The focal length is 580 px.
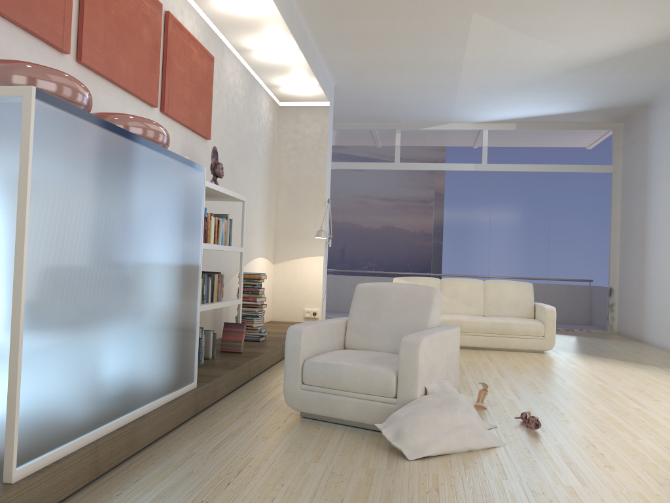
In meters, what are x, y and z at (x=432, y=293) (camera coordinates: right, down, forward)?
(0.67, 0.29, 3.97)

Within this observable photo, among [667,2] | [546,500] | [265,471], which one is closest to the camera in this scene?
[546,500]

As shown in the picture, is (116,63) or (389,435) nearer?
(389,435)

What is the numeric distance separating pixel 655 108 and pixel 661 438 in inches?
257

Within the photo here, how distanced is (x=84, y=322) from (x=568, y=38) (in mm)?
6035

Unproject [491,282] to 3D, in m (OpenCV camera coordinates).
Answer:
(2.10, 0.42, 7.79)

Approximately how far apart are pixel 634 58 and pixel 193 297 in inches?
243

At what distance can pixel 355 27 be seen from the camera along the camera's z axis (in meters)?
6.38

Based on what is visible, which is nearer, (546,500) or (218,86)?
(546,500)

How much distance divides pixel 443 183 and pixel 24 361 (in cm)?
900

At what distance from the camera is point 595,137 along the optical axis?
34.9 feet

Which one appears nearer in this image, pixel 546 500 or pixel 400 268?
pixel 546 500

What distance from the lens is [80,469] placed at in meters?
2.37

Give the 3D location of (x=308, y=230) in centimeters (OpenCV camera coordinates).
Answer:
(-37, -29, 806)

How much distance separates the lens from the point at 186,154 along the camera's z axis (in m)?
5.05

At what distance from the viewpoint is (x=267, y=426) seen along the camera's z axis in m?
3.44

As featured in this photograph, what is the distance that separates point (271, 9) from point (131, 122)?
2631mm

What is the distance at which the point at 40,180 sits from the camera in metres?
2.11

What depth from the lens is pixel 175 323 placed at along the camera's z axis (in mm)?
3319

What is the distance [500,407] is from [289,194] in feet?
15.7

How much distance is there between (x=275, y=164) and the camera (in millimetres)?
8031

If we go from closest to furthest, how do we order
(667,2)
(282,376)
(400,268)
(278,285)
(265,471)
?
(265,471), (282,376), (667,2), (278,285), (400,268)

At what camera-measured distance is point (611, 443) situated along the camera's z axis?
3.35 meters
